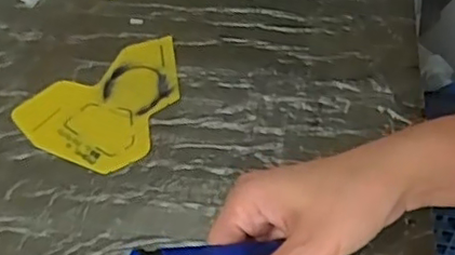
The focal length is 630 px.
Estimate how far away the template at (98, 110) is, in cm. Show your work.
Endpoints: (15, 126), (174, 46)
True span ~ 14.1 cm
Span in pixels = sqrt((174 - 15)**2 + (126 - 46)**2) = 178 px
Distance from the camera = focal length * true span / span in pixels = 630 * 14.1 / 178 = 49.9 cm
